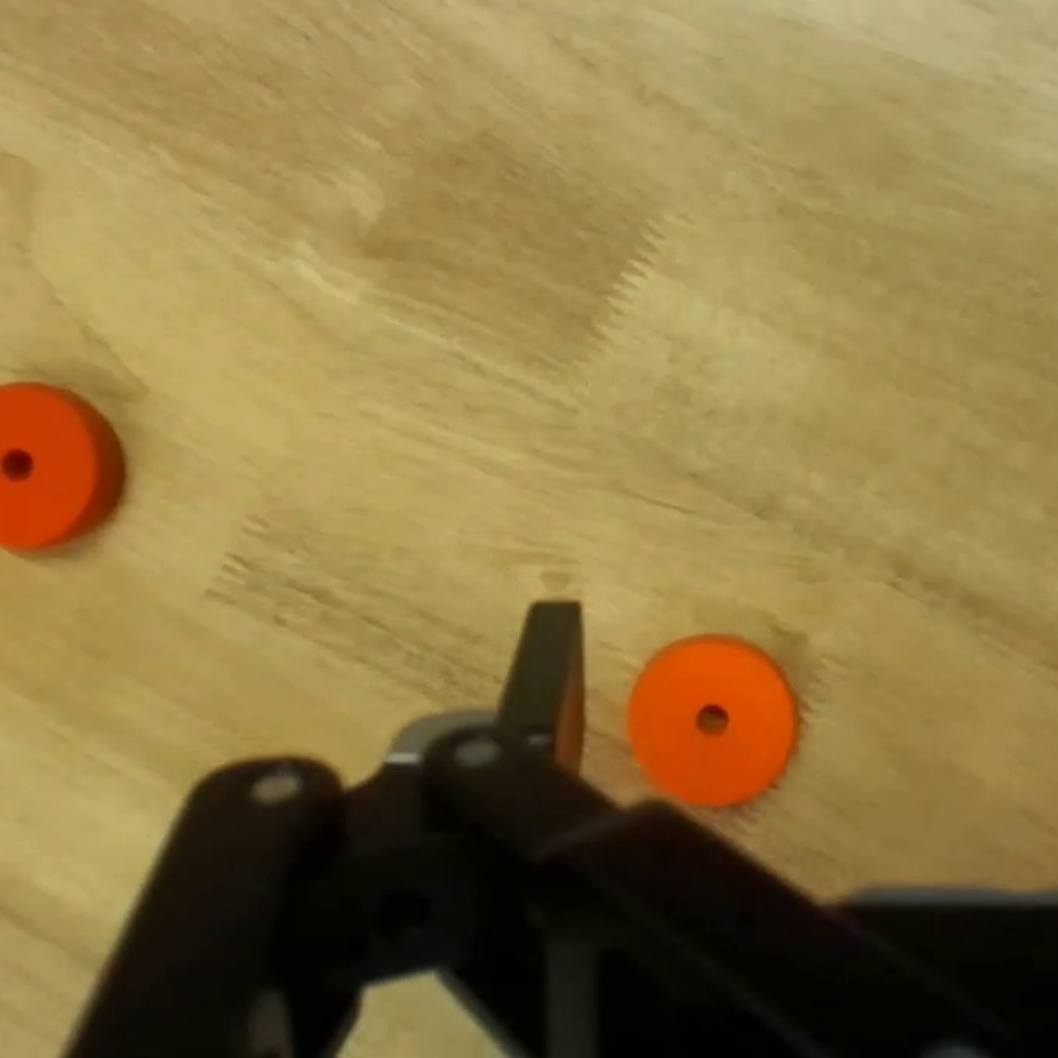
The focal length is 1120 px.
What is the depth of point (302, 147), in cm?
25.2
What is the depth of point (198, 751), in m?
0.258
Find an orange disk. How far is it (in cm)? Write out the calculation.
Location: (715, 718)
Opposite edges: (628, 720), (796, 720)
Span in pixels = 796 - 628 = 168 px
Physical span ≈ 3.7 cm
Depth = focal length · physical span / span in pixels = 1120 · 3.7 / 168 = 24.7 cm
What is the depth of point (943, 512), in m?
0.251
